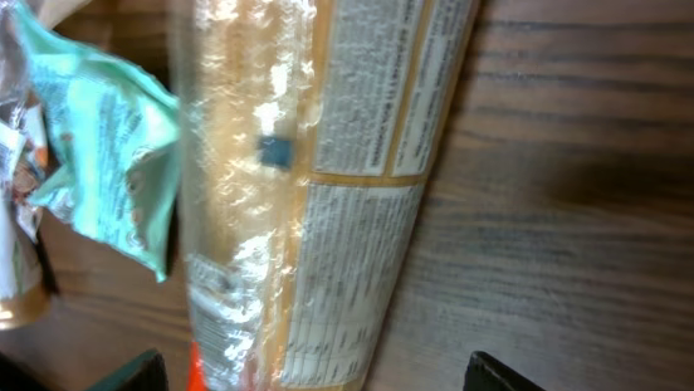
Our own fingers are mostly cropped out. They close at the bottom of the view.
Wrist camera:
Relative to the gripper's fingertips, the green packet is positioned nine centimetres to the left, one centimetre up and ten centimetres forward.
